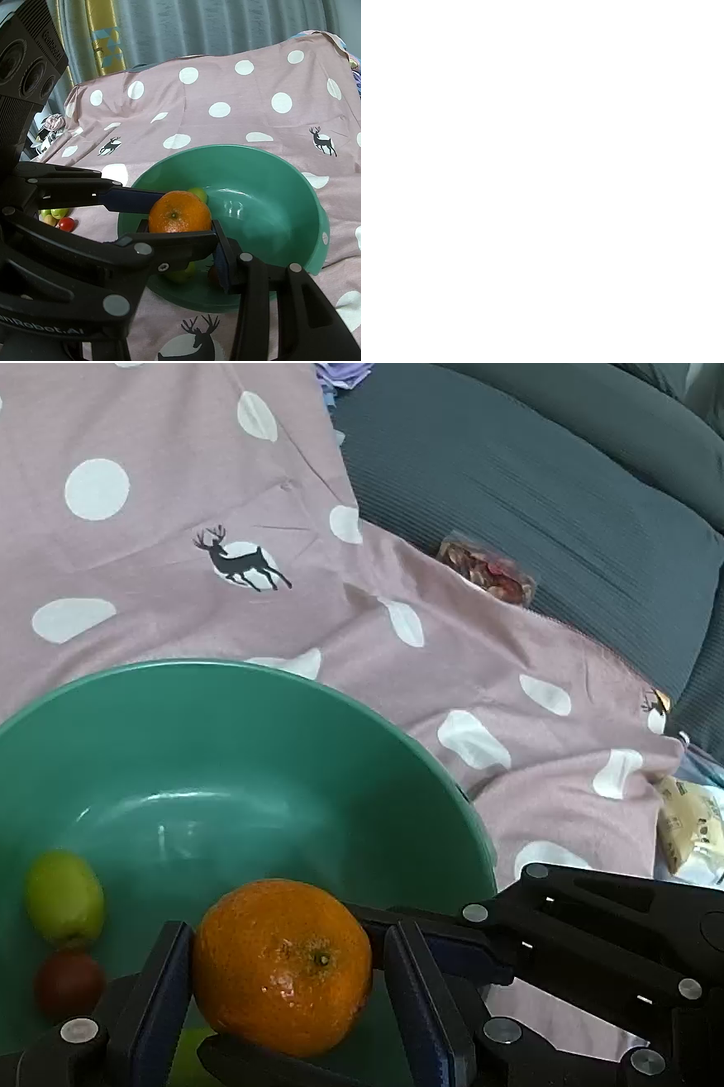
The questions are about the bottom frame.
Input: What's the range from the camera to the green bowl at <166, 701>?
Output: 23.3 centimetres.
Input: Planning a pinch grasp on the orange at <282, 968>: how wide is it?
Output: 4.1 centimetres.
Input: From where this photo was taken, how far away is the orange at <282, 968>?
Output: 10.0 centimetres.
